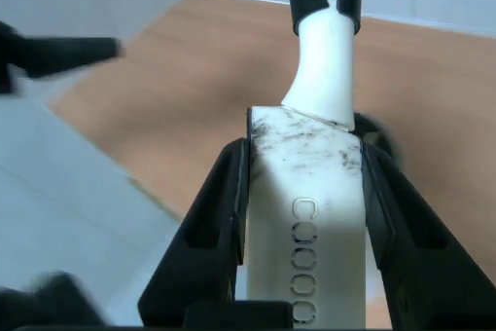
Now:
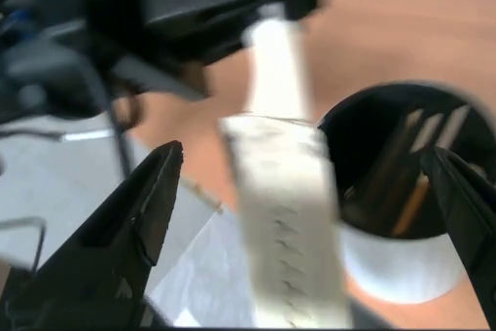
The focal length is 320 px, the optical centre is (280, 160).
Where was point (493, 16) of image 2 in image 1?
[441, 48]
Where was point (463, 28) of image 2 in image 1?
[415, 58]
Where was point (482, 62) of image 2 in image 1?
[429, 90]
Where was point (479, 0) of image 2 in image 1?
[431, 33]
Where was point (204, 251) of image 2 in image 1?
hidden
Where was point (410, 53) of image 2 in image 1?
[368, 78]
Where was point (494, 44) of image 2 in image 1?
[440, 74]
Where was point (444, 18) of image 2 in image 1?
[400, 48]
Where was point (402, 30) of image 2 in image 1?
[362, 57]
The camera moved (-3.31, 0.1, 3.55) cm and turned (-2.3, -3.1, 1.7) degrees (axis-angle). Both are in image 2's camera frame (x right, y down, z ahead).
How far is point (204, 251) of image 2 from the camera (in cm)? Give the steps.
Match in image 1: hidden, so can't triangulate
Depth ≈ 153.6 cm
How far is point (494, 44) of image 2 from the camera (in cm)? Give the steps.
Match in image 1: (440, 74)
Lens distortion: small
Corrected for the turn = (440, 74) rotated by (2.3, 3.1, -1.7) degrees = (461, 52)
Parallax in x = 461 - 494 = -33 px
Pixels from centre = 461 - 280 = 181 px
Depth = (focal length × move right - pixels from centre × move ahead) / parallax = (320 × (-3.31) - 181 × 3.55) / (-33) = (-1059.2 - 642.55) / (-33) = -1701.75 / (-33) = 51.6 cm
